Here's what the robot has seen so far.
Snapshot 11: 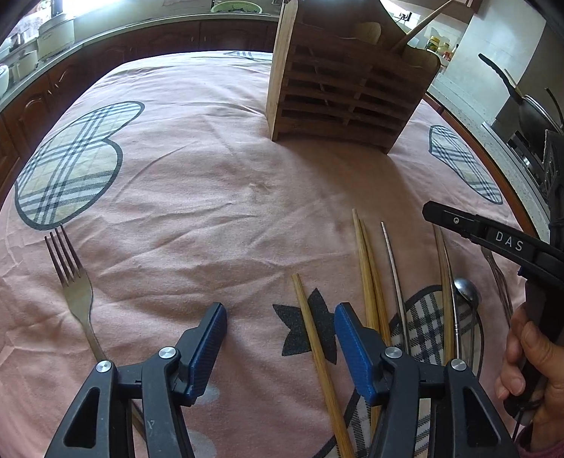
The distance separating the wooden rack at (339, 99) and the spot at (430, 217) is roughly 13.3 cm.
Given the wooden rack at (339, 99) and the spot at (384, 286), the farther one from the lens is the wooden rack at (339, 99).
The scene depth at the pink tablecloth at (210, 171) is 17.3 cm.
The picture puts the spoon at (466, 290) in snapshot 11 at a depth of 15.5 cm.
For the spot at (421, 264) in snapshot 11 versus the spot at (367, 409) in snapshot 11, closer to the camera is the spot at (367, 409) in snapshot 11.
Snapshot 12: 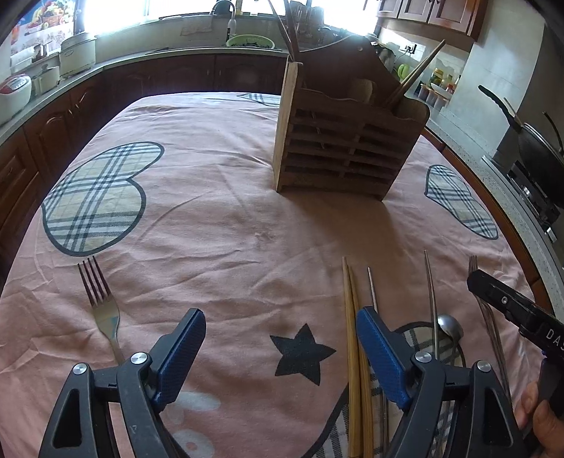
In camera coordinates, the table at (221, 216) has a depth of 21.5 cm.
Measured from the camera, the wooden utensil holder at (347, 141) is 21.7 cm away.
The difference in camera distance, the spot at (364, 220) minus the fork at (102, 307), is 11.5 cm.
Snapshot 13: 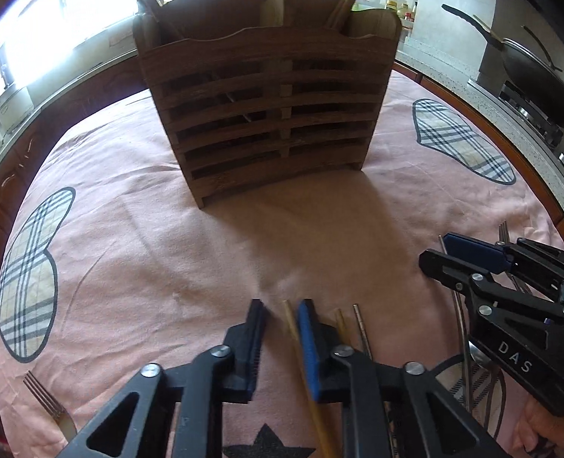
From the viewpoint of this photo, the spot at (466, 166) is 20.9 cm away.
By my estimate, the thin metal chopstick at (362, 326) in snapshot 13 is 11.5 cm from the camera.
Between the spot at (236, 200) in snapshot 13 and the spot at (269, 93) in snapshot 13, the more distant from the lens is the spot at (236, 200) in snapshot 13.
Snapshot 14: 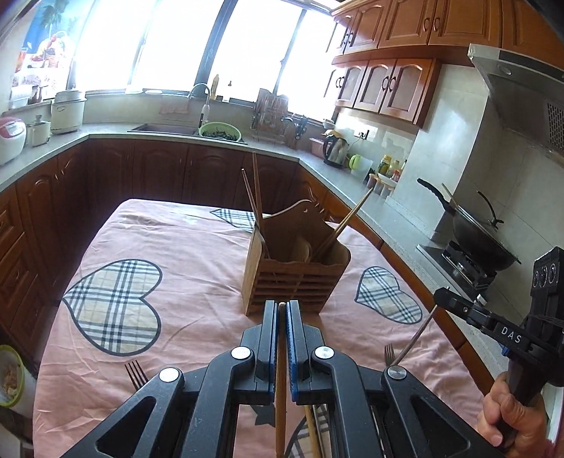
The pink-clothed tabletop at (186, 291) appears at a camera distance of 36.3 cm.
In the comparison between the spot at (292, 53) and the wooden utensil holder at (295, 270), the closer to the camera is the wooden utensil holder at (295, 270).
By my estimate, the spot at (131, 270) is 35.9 cm from the camera.
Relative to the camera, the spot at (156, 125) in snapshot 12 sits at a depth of 33.1 cm.
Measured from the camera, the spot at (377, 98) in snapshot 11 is 18.8 cm away.
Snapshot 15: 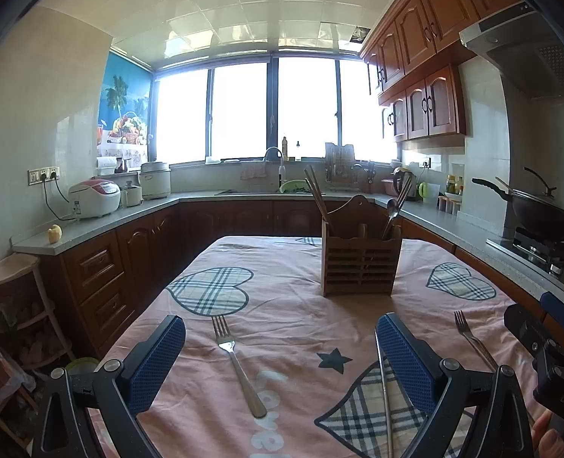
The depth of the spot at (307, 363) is 25.9 cm.
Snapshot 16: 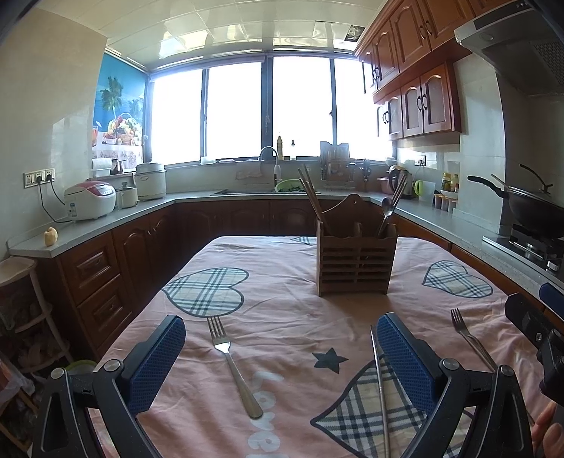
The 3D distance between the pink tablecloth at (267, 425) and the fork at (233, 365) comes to 9.6 cm.
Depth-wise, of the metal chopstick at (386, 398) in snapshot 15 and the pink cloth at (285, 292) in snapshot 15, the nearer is the metal chopstick.
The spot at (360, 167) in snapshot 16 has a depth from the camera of 190.0 cm.
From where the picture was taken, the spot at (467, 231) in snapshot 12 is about 28.9 cm away.
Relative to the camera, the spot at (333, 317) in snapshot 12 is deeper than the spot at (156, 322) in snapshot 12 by 2.9 cm.
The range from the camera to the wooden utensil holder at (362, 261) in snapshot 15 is 40.8 cm.
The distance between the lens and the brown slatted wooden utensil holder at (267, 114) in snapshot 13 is 12.7 cm.
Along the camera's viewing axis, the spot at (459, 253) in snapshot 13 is 13.3 cm out.
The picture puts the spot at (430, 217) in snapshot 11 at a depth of 17.5 cm.
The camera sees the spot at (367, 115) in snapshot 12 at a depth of 19.5 cm.
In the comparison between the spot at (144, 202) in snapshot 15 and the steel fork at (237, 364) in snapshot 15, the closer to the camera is the steel fork at (237, 364) in snapshot 15.
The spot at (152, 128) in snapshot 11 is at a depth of 19.4 cm.
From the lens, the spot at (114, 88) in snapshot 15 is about 140.0 cm away.
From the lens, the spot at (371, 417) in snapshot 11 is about 9.7 cm away.
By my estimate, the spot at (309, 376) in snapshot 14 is 6.2 cm from the camera.
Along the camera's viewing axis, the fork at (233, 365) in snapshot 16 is 25.2 cm out.
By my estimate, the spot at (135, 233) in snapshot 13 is 14.9 cm from the camera.
